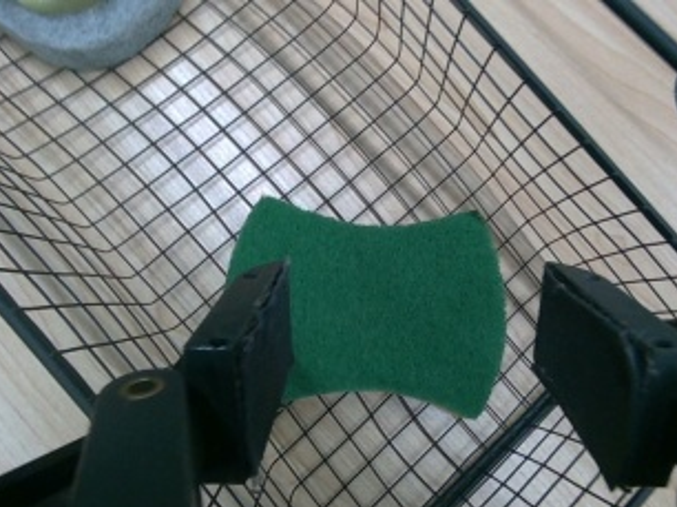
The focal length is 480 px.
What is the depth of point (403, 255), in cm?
17.3
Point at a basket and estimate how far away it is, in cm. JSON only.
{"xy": [361, 109], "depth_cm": 21.0}
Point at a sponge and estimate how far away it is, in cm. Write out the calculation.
Pixel: (399, 286)
Opposite edges: (360, 391), (372, 227)
Apparent span = √((372 − 360)² + (391 − 227)²) = 164 px
Real span ≈ 5.8 cm
Depth = focal length × real span / apparent span = 480 × 5.8 / 164 = 17.0 cm
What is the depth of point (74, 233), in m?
0.189
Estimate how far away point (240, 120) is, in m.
0.205
